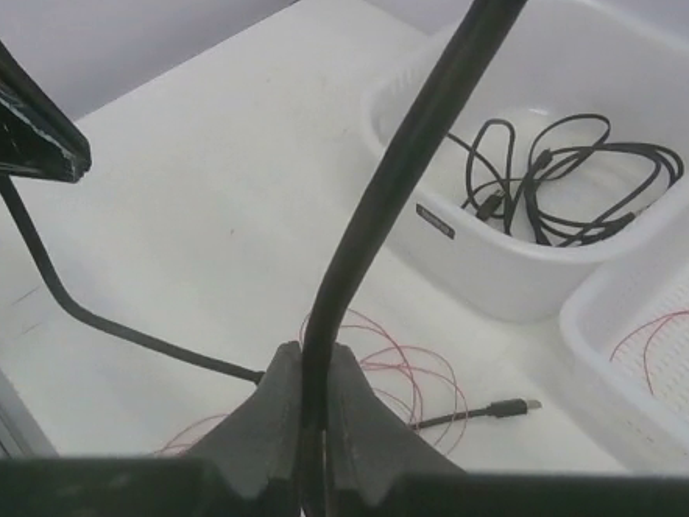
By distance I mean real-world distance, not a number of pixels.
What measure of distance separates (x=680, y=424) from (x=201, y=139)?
596 mm

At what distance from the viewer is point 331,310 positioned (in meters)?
0.113

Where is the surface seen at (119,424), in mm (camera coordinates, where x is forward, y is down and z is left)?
(537, 151, 205)

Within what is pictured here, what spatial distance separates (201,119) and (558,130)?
446 millimetres

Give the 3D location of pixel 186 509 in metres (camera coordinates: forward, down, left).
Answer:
(0.034, 0.015, 0.009)

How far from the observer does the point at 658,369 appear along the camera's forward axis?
0.570 metres

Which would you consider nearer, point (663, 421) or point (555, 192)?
point (663, 421)

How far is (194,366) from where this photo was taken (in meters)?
0.573

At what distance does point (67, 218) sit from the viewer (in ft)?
2.247

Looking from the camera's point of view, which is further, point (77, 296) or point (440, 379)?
point (77, 296)

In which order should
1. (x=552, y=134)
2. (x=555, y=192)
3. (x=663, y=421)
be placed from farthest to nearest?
(x=552, y=134), (x=555, y=192), (x=663, y=421)

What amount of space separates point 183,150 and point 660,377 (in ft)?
1.900

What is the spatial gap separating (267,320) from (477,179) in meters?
0.297

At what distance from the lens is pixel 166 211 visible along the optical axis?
691mm

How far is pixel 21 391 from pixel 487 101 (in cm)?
60.6

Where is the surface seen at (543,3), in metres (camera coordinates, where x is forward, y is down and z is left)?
(0.690, -0.279, -0.218)

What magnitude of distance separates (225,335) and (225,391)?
2.38 inches

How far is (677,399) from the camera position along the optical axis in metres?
0.552

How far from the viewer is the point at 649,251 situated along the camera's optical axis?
0.554 m

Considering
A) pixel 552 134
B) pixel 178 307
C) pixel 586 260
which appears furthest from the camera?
pixel 552 134

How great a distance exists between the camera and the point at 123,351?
582 mm

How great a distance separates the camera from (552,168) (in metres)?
0.709

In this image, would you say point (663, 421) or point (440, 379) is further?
point (440, 379)
